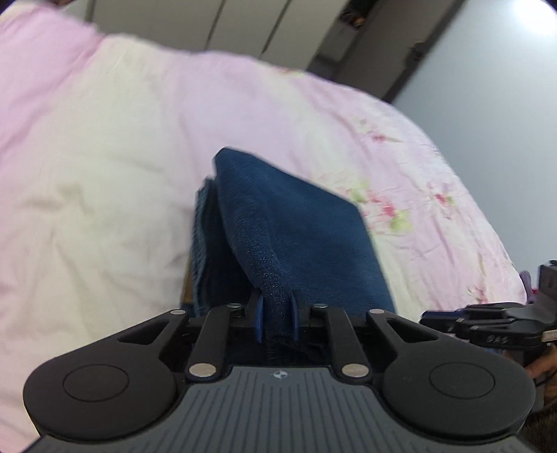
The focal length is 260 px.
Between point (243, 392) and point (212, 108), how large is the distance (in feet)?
1.748

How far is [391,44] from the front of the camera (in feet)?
6.419

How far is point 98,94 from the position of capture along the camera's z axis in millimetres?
357

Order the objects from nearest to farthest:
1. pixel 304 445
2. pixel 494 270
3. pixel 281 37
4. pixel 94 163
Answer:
pixel 304 445
pixel 94 163
pixel 494 270
pixel 281 37

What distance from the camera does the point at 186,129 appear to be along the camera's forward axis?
0.413m

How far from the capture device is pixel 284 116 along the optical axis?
0.579m

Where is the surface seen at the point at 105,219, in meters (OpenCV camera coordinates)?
(-0.208, -0.016, 0.257)

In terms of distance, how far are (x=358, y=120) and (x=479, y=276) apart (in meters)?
0.629

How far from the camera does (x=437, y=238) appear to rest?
598 millimetres

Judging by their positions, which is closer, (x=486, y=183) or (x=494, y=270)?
(x=494, y=270)

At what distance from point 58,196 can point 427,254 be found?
69.1 cm

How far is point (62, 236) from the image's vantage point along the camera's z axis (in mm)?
218

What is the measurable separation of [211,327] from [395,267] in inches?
17.52

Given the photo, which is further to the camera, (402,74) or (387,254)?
(402,74)

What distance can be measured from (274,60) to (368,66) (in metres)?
1.268

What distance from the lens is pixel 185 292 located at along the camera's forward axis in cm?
25.8

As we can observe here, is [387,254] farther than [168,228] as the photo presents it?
Yes

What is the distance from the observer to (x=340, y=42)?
365.5 centimetres

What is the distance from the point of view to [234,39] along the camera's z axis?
1.371m

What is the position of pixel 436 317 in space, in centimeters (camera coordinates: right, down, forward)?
(20.2, 11.0, 27.9)

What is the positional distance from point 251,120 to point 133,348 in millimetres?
521

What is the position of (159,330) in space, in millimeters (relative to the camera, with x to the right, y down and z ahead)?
(-44, 36, 84)

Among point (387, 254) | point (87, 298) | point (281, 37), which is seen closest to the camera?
point (87, 298)
